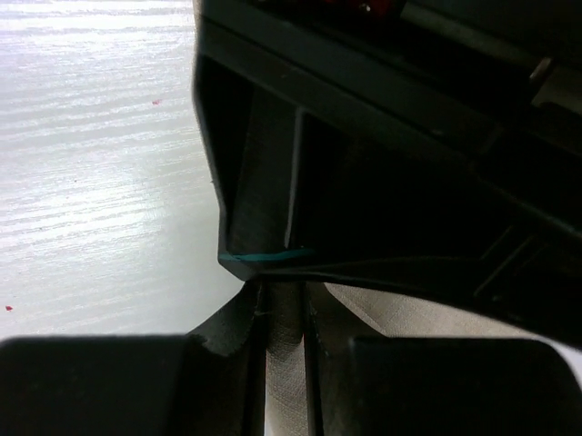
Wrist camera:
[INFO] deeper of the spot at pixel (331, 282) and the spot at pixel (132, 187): the spot at pixel (132, 187)
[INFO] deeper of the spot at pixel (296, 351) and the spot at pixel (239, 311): the spot at pixel (296, 351)
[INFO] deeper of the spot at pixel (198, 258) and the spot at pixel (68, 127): the spot at pixel (198, 258)
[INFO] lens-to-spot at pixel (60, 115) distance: 12 centimetres
